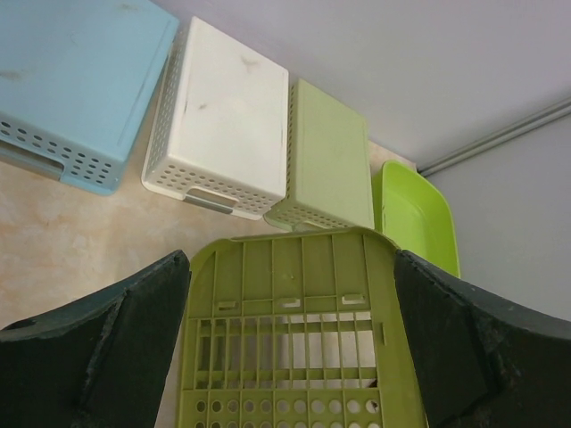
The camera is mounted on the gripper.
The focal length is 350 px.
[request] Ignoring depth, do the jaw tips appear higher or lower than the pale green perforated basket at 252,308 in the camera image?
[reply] The jaw tips are higher in the camera image.
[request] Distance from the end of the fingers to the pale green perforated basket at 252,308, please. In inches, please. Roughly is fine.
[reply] Approximately 10 in.
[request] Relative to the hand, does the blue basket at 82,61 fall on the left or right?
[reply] Left!
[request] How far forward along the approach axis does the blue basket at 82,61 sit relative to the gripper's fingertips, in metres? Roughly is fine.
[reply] I'd say 0.32 m.
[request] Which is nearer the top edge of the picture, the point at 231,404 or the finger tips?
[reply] The finger tips are closer to the top edge than the point at 231,404.
